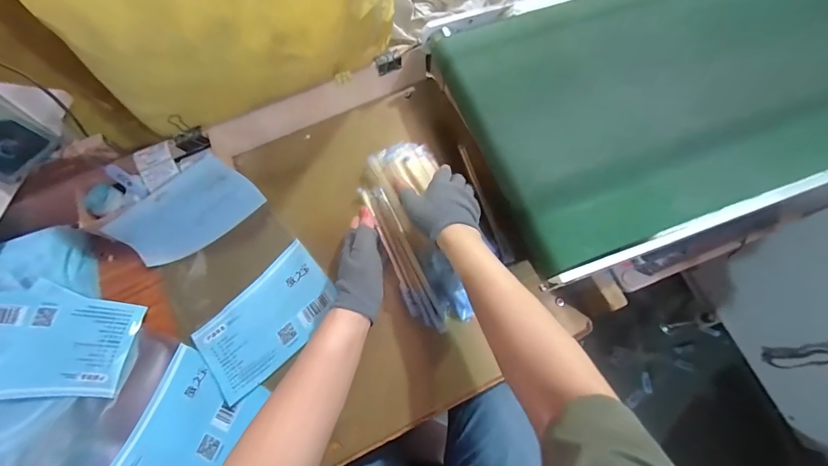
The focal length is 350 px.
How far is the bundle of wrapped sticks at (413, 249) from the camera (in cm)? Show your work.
Endpoints: (389, 146), (462, 321)
Real span ≈ 27.2 cm
Span in the image = √((462 - 389)² + (321 - 146)²) = 190 px
Depth = focal length · real span / span in the image = 350 · 27.2 / 190 = 50.1 cm
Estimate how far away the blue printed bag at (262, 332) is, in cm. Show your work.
Endpoints: (211, 373), (323, 271)
Real span ≈ 21.4 cm
Span in the image = √((323 - 211)² + (373 - 271)²) = 151 px
Depth = focal length · real span / span in the image = 350 · 21.4 / 151 = 49.6 cm
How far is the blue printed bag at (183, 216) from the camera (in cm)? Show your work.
Endpoints: (133, 250), (243, 175)
Real span ≈ 19.8 cm
Span in the image = √((243 - 133)² + (250 - 175)²) = 133 px
Depth = focal length · real span / span in the image = 350 · 19.8 / 133 = 52.1 cm
